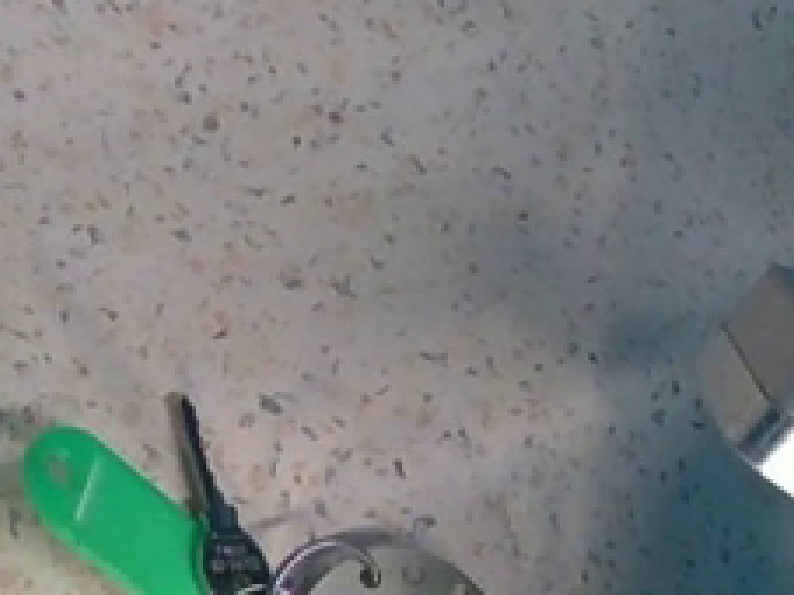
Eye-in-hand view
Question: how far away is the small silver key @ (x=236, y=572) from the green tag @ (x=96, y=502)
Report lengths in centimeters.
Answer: Roughly 2.9 centimeters

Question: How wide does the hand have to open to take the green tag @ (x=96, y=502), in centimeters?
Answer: Roughly 1.7 centimeters

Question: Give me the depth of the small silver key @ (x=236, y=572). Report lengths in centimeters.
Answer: Roughly 23.9 centimeters

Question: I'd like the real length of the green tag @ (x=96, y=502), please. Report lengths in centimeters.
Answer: Roughly 3.8 centimeters

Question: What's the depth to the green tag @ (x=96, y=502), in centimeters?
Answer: Roughly 22.5 centimeters

